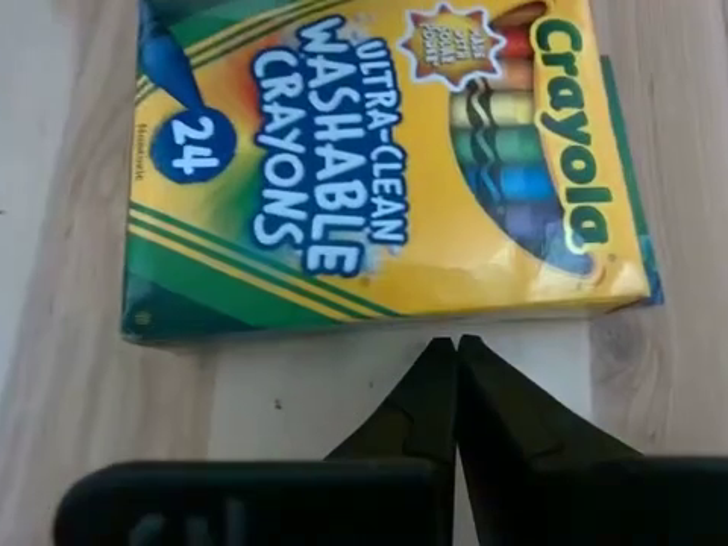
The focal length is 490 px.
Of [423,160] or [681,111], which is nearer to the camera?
[423,160]

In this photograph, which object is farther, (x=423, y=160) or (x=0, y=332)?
(x=0, y=332)

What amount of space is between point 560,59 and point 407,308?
0.195 feet

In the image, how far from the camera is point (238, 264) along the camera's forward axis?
3.51 inches

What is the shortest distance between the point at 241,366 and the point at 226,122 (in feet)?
0.167

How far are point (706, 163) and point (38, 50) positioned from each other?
0.179 metres

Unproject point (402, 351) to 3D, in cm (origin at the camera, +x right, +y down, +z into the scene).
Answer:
(0.9, 1.7, 10.9)

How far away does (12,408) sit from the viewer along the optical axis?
0.113 m

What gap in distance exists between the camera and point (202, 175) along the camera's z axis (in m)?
0.093

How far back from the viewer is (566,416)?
66 millimetres

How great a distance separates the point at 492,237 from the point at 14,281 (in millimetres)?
109

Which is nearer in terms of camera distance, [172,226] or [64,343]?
[172,226]

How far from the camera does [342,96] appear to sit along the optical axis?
95 millimetres

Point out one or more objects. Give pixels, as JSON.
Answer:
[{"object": "crayon box", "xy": [417, 320]}]

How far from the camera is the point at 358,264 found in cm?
8.9

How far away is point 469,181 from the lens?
9.1 cm

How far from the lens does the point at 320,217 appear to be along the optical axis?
0.090 metres

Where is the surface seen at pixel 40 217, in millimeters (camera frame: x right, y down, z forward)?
(-77, -13, 123)
